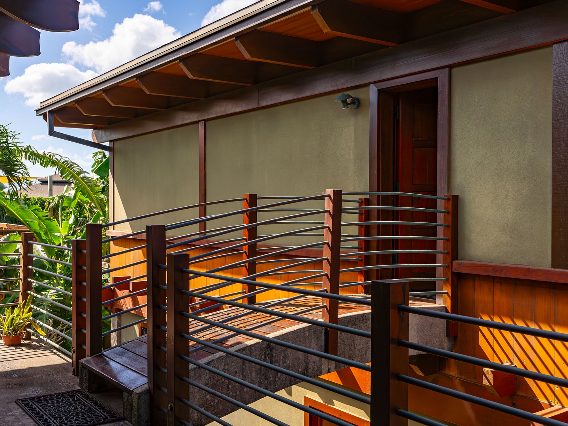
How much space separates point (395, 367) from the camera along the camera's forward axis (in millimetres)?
1840

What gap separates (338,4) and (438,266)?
2.64 m

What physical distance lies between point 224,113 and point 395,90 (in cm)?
297

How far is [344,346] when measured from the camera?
14.9 feet

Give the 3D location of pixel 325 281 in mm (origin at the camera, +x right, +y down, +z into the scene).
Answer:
(337, 560, 4213)

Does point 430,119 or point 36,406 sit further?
point 430,119

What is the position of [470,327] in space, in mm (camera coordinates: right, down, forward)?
(1758, 1077, 4865)

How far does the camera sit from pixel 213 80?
6.54m

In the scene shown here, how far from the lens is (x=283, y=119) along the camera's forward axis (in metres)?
6.90

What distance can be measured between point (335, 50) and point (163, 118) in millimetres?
4127

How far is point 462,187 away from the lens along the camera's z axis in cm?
504

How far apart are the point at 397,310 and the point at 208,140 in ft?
22.1

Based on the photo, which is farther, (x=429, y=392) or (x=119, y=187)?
(x=119, y=187)

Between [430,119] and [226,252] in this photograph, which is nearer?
[430,119]

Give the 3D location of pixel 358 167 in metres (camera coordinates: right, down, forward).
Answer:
(0.86, -0.53, 5.93)

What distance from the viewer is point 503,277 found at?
15.3ft

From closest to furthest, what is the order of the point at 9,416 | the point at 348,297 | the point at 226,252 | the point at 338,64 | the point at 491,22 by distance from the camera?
the point at 348,297 < the point at 9,416 < the point at 491,22 < the point at 338,64 < the point at 226,252

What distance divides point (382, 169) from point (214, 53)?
2.50 meters

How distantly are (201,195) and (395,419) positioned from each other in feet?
22.2

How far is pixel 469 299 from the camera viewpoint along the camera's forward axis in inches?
194

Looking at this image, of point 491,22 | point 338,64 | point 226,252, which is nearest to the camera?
point 491,22

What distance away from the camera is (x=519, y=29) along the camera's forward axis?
451cm

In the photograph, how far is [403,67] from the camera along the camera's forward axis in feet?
17.8
